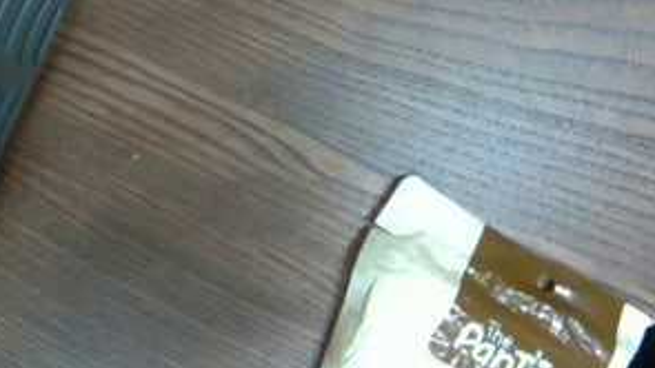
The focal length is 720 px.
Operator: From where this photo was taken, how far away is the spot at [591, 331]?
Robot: 0.331 m
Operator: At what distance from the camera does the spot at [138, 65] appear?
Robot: 0.324 m
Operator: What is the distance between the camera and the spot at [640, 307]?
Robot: 0.344 m
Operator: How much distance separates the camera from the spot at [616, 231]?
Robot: 0.342 m
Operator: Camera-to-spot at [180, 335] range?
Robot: 0.333 m
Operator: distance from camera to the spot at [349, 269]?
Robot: 0.335 m
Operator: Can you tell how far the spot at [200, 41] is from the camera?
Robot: 0.325 m
